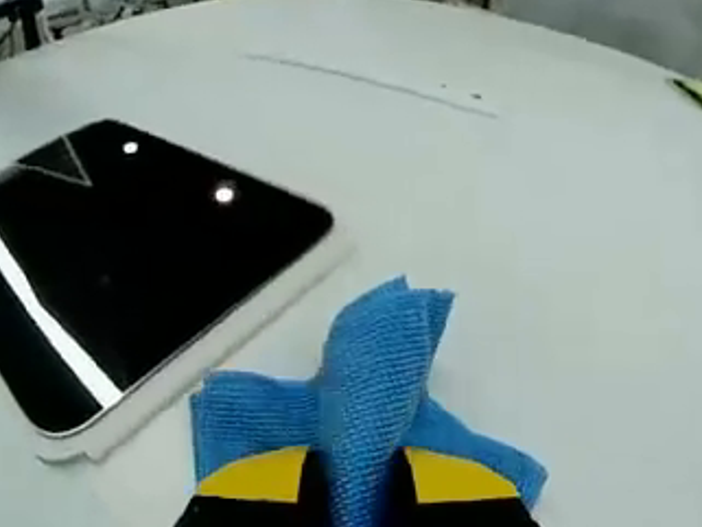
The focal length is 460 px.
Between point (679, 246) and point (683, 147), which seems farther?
point (683, 147)

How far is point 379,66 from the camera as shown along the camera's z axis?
427 millimetres

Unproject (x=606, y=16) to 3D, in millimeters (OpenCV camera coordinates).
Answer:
(526, -494, 731)

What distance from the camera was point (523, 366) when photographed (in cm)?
15.5

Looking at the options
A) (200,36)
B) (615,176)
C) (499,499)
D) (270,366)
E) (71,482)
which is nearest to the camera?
(499,499)

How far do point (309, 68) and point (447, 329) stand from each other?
1.096 ft

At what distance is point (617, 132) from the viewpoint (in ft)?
1.123

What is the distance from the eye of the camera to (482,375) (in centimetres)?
15.2

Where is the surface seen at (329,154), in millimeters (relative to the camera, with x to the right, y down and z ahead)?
(-13, -66, 274)

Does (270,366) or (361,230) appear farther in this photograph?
(361,230)

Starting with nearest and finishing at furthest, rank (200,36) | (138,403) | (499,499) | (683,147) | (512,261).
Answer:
(499,499) < (138,403) < (512,261) < (683,147) < (200,36)

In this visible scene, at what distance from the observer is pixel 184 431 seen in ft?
0.428

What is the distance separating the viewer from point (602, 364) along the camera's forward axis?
0.155m

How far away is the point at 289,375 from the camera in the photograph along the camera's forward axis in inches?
5.90

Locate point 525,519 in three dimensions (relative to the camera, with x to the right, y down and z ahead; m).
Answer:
(0.033, 0.049, 0.073)

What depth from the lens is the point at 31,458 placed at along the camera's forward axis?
11.3cm

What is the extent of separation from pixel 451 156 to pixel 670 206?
6.07 inches

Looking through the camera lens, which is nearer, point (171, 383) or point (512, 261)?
point (171, 383)

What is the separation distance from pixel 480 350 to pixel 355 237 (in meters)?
0.080

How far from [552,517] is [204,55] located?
0.515 meters

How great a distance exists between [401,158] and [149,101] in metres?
0.224

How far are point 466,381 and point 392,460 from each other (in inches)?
2.22

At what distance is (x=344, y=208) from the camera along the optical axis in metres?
0.227
